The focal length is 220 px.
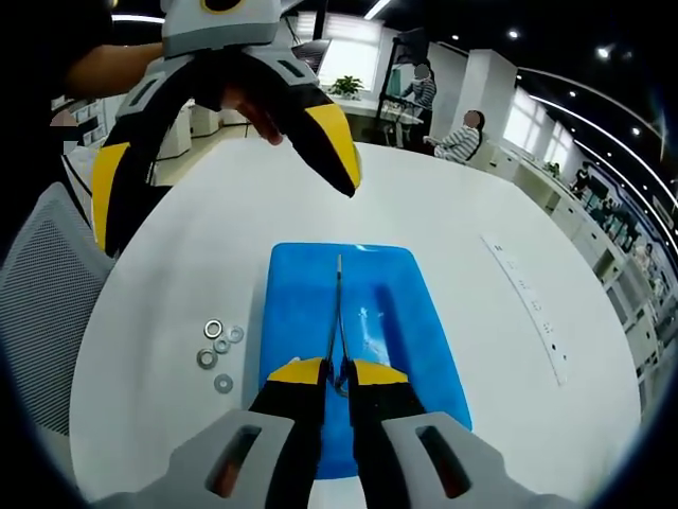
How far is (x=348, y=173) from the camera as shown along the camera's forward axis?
0.094 metres

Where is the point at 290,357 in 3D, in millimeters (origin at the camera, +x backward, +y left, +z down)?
(-161, 38, 77)

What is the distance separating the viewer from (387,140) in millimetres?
2050

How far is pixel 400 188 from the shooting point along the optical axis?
0.421m

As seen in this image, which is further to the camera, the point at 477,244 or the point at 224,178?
the point at 224,178

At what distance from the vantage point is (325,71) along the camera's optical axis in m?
2.770

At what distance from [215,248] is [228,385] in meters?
0.160

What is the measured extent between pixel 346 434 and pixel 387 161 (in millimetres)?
568

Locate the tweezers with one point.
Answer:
(339, 308)

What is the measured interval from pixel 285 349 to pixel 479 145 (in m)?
2.126

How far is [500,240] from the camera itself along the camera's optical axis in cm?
35.1

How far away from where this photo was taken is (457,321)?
0.210m

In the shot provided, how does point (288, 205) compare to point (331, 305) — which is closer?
point (331, 305)

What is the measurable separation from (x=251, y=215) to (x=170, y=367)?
220mm

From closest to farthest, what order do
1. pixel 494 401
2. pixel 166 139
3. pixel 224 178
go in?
1. pixel 494 401
2. pixel 224 178
3. pixel 166 139

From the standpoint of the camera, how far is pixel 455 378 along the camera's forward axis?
0.115 m

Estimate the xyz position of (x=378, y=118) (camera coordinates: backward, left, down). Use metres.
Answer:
(-1.623, -0.330, -1.207)

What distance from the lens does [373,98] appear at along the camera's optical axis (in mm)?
3166
